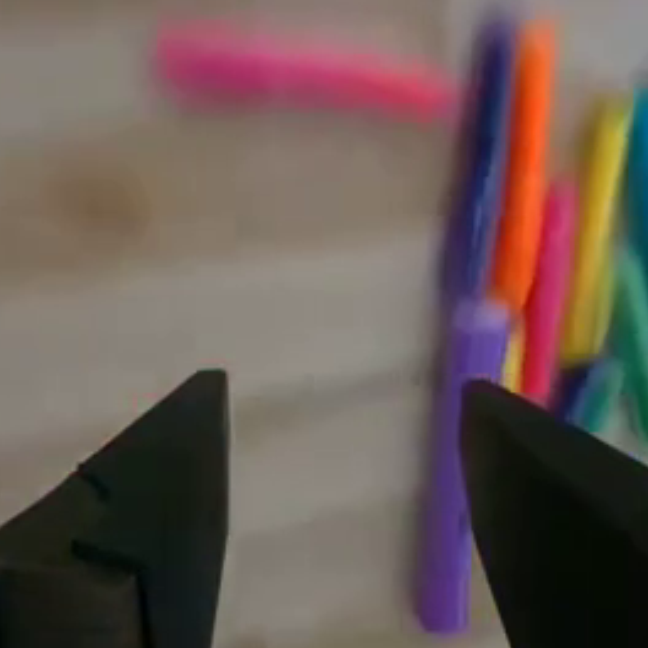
max dimension of the pink marker: 3.3 inches
the pink marker width across: 0.7 inches
